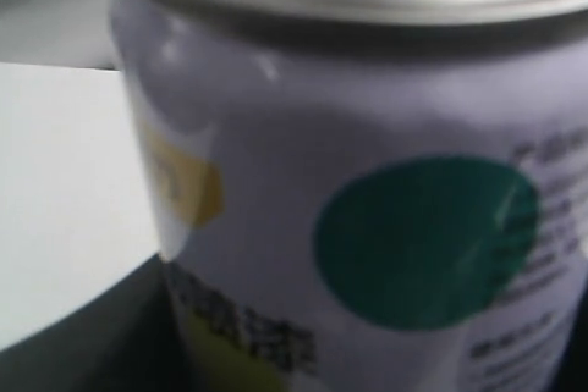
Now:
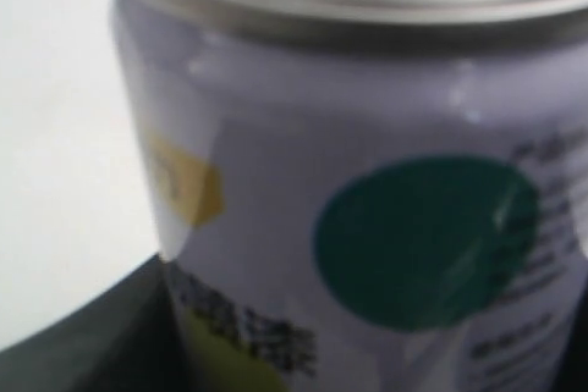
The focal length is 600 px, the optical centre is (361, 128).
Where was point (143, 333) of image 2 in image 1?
on the gripper
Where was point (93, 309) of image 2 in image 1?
on the gripper
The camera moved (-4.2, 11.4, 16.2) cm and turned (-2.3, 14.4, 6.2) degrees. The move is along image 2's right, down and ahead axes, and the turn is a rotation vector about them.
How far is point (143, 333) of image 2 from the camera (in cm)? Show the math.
Same point in image 1: it moves with the camera, so can't triangulate
Estimated depth ≈ 8.0 cm
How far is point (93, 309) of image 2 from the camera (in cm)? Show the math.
Same point in image 1: it moves with the camera, so can't triangulate
Estimated depth ≈ 8.2 cm
